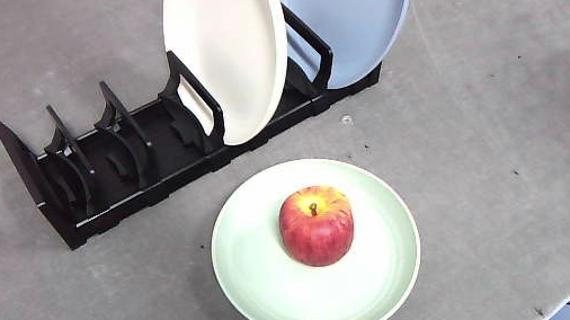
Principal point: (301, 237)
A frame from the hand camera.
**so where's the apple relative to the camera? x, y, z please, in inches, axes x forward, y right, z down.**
(17.8, 0.6, -0.7)

